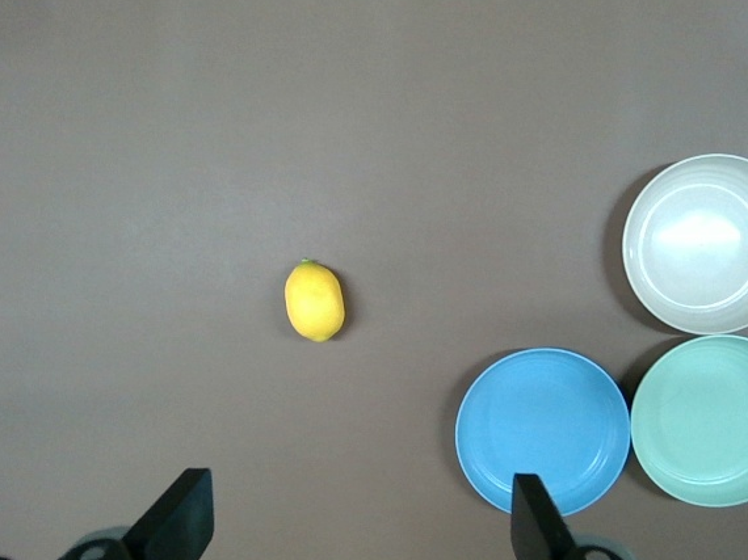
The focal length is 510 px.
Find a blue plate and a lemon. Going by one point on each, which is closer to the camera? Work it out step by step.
Blue plate: pixel (543, 412), depth: about 58.7 cm
Lemon: pixel (314, 290), depth: about 53.2 cm
Compare the depths: 53.2 < 58.7
Answer: lemon
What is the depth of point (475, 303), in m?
0.588
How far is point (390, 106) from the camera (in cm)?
57.4
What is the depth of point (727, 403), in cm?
57.9
